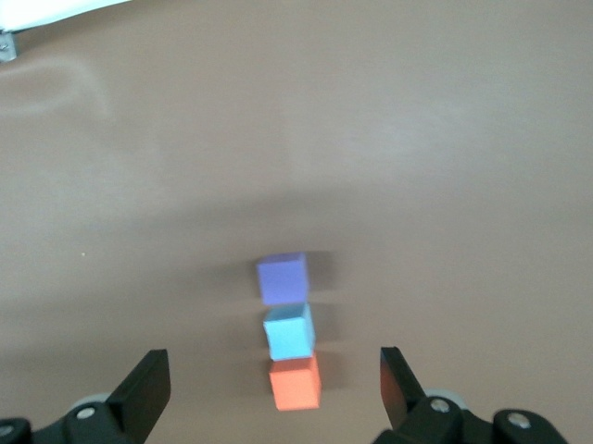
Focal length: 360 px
Is point (453,88) less than 70 centimeters out from the lens? Yes or no? yes
Is point (0,190) less than 90 centimeters out from the lens? Yes or no? yes
Is point (473,94) less than 20 centimeters out from the lens? Yes or no? no
Is point (419,244) less than 30 centimeters out from the lens? Yes or no? no
Is point (169,420) less than 40 centimeters out from the lens? Yes or no? no
Is point (513,248) less than 30 centimeters out from the lens? Yes or no? no
